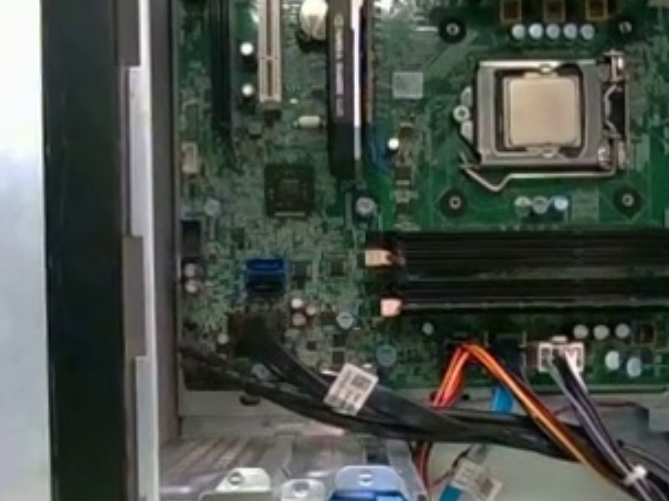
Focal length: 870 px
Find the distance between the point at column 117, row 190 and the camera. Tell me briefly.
The range from the camera to the point at column 117, row 190 is 8.9 inches.
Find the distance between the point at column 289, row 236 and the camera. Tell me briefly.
The range from the camera to the point at column 289, row 236 is 14.9 inches.
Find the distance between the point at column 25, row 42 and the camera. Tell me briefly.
The range from the camera to the point at column 25, row 42 is 16.0 inches.
